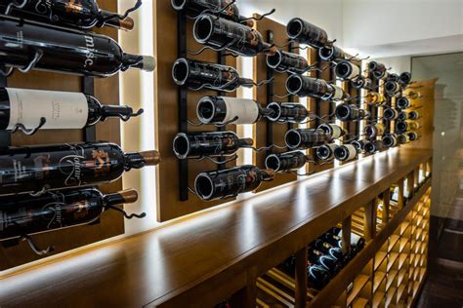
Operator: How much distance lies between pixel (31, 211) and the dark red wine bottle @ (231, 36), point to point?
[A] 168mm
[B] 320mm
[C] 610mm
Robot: C
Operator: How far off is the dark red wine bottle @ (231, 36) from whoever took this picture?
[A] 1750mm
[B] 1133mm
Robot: B
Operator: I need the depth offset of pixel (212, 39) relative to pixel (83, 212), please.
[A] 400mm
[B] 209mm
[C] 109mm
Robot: B
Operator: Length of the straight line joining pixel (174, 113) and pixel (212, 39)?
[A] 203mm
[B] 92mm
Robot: A
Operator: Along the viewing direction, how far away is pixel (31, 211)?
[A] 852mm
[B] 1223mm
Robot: A
